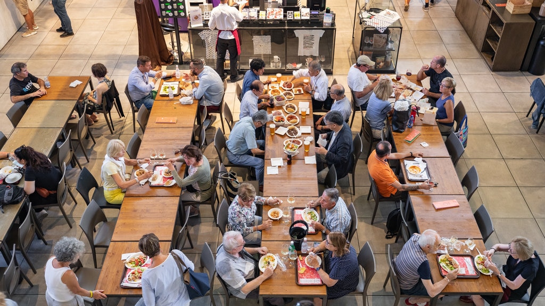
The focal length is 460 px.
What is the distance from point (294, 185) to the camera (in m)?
6.81

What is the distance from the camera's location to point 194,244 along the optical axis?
7.34 m

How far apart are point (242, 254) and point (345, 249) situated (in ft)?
4.29

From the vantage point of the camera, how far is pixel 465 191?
26.8 ft

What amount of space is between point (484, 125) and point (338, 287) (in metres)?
5.54

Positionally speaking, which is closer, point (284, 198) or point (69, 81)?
point (284, 198)

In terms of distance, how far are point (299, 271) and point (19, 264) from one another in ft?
14.6

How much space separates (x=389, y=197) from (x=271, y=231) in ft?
7.02

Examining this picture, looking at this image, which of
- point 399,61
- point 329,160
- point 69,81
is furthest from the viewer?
point 399,61

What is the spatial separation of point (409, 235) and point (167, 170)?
12.0ft

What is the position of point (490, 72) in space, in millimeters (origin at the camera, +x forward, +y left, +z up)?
(10961, -5169, 1912)

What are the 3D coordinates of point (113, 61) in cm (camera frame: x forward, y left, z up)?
(1156, 397, 230)

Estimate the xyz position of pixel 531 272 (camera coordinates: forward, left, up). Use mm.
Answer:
(5582, -3127, -1450)

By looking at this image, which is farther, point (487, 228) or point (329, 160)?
point (329, 160)

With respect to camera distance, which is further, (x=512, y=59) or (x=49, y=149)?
(x=512, y=59)

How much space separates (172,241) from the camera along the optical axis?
640 centimetres

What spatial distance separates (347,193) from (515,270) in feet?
10.0

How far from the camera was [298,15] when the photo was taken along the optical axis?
10.6 meters

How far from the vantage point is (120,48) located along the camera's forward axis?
39.5 ft

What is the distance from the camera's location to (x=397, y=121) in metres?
7.79

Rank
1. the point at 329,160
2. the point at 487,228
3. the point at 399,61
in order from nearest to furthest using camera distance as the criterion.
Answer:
the point at 487,228, the point at 329,160, the point at 399,61

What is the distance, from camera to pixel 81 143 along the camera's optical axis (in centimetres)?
835

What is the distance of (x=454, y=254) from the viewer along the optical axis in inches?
233
